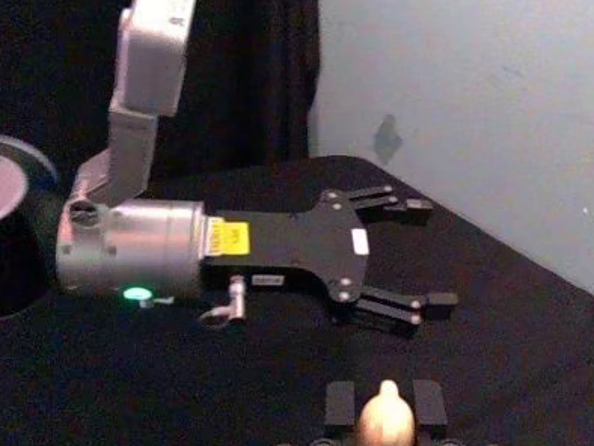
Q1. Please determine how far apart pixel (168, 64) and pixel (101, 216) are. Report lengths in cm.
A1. approximately 11 cm

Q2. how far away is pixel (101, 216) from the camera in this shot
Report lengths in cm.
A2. approximately 32 cm

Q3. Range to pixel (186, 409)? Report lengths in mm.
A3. approximately 424 mm

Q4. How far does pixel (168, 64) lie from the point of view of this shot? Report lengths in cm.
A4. approximately 24 cm

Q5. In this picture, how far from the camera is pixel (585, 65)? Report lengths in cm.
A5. approximately 51 cm

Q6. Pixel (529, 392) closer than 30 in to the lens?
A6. yes

